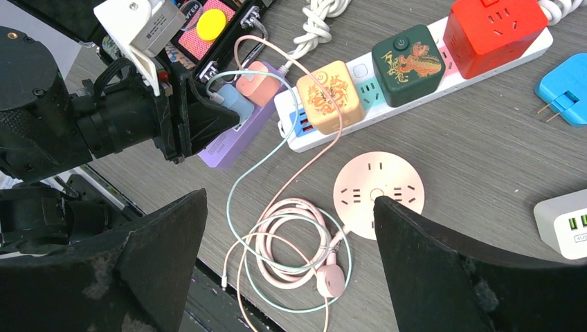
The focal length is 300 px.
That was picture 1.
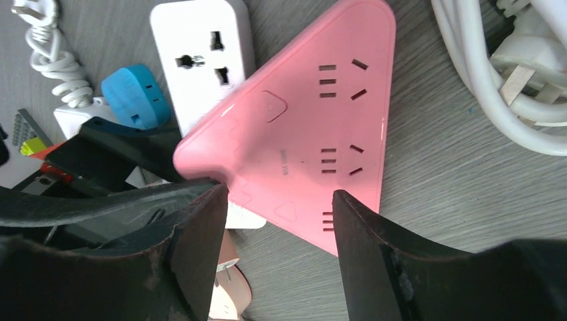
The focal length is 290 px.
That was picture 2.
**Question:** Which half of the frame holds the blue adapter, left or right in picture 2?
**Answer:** left

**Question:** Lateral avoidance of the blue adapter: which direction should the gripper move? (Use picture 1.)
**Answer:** left

